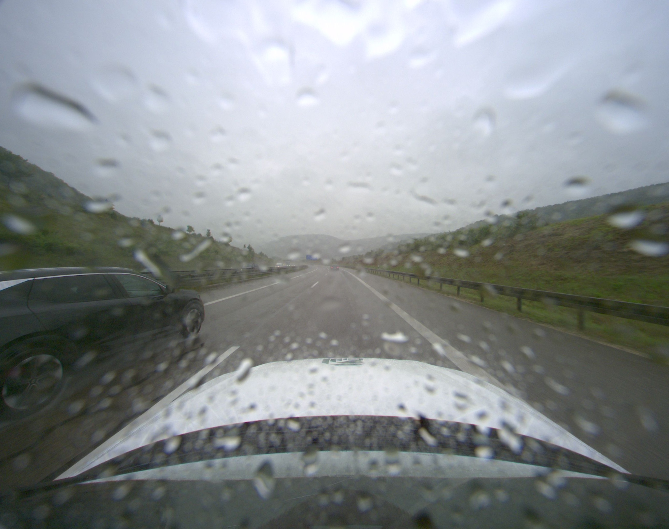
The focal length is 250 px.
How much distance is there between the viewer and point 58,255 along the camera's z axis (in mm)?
31411

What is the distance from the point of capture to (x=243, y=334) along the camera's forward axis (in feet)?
18.3

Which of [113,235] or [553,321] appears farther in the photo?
[113,235]

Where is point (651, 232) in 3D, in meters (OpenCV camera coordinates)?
(12.60, -1.23, 10.10)

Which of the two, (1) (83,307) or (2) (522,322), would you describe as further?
(2) (522,322)

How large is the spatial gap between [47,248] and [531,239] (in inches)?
2009

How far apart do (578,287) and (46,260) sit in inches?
1883

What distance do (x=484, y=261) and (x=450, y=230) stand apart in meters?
15.1

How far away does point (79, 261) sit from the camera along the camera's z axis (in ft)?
108

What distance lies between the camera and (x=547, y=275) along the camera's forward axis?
465 inches

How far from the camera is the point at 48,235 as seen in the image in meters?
31.9

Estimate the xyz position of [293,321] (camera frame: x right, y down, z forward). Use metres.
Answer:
(-1.24, 1.56, 6.81)

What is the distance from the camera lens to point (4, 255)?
84.7 ft

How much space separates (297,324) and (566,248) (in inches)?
586

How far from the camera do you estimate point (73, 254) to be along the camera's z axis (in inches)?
1313

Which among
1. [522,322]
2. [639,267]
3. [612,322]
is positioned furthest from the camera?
[639,267]

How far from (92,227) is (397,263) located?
59601 millimetres

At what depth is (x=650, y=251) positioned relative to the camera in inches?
362

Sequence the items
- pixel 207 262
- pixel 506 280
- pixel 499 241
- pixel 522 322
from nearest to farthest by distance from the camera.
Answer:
pixel 522 322
pixel 506 280
pixel 499 241
pixel 207 262

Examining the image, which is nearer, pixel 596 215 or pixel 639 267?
pixel 639 267

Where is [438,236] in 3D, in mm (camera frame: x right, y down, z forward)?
(14576, -3823, 36908)

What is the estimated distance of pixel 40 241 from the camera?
29885 mm

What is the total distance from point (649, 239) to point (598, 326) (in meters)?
7.50
